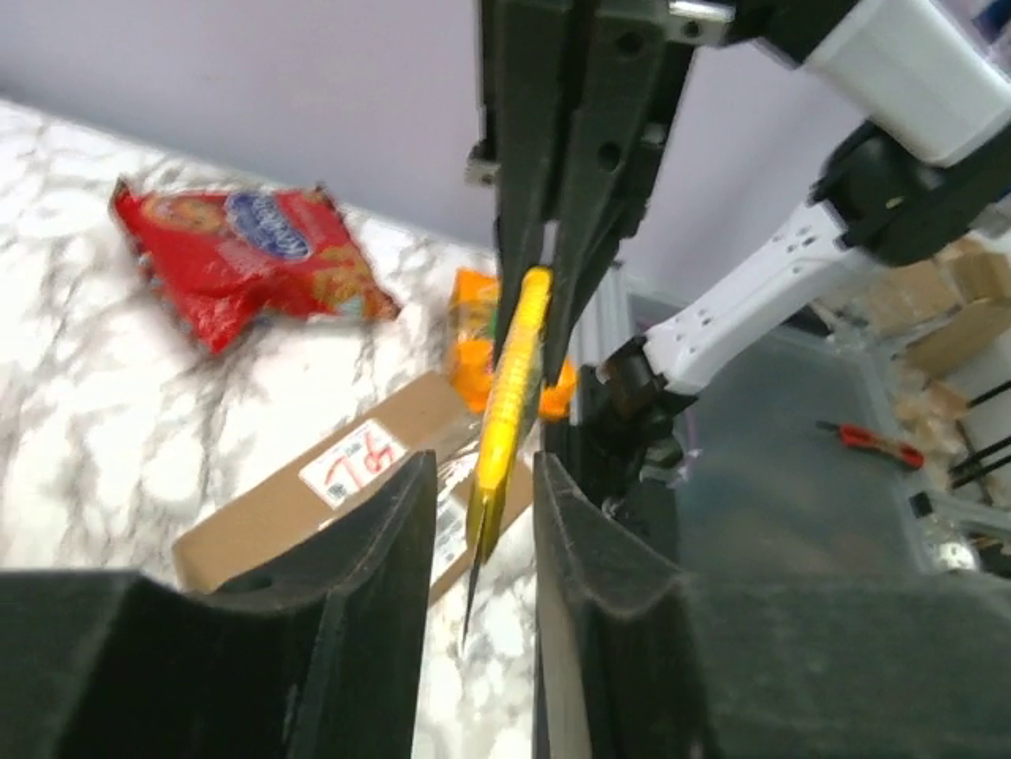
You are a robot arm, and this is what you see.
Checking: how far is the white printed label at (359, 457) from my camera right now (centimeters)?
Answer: 48.5 centimeters.
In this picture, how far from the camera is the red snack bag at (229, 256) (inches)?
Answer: 22.6 inches.
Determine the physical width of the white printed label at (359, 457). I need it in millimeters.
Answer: 42 millimeters.
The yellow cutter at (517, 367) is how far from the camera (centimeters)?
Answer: 17.0 centimeters.
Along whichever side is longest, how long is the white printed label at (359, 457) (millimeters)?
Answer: 74 millimeters.
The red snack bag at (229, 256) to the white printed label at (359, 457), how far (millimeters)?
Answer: 244 millimeters.
